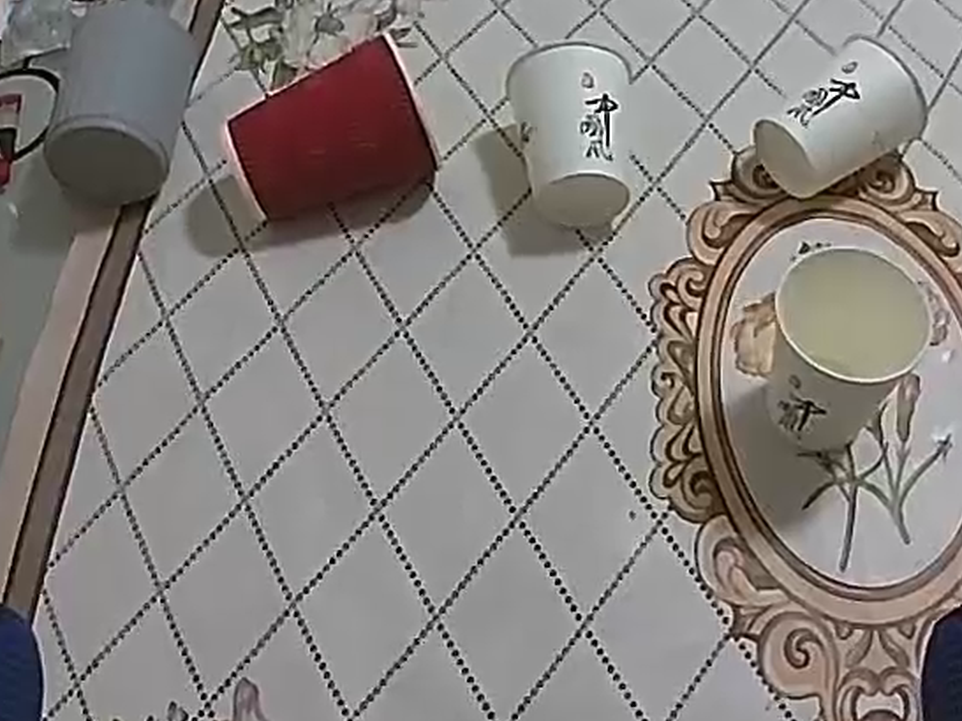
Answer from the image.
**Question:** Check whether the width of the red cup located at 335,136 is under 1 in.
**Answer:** No.

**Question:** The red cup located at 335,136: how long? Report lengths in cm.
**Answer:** Estimated 10.5 cm.

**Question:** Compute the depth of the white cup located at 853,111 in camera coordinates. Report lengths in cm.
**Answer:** Roughly 59.0 cm.

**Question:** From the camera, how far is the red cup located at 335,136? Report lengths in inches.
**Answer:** Roughly 23.4 in from the viewpoint.

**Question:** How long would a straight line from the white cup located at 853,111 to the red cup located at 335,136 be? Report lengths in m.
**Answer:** 0.295 m or so.

